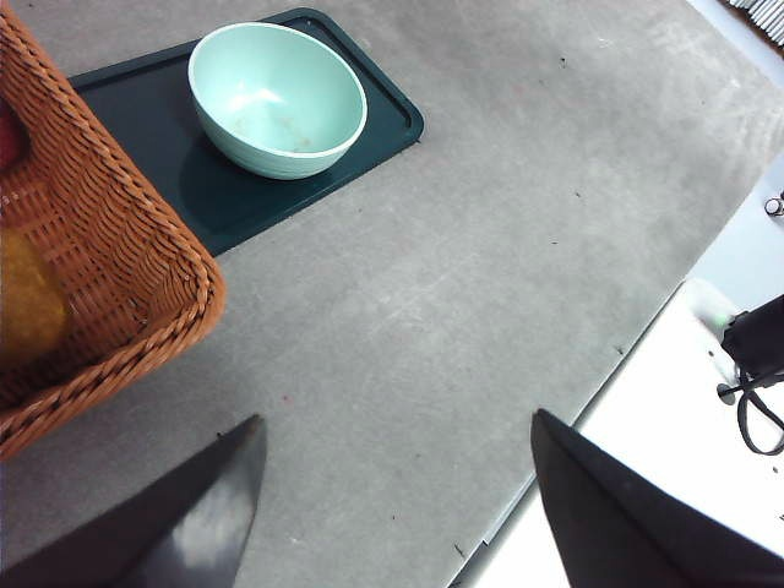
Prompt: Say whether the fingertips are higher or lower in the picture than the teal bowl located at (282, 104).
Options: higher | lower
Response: lower

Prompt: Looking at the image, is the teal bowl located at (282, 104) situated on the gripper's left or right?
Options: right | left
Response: left

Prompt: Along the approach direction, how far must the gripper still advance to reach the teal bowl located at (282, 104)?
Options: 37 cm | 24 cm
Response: 37 cm

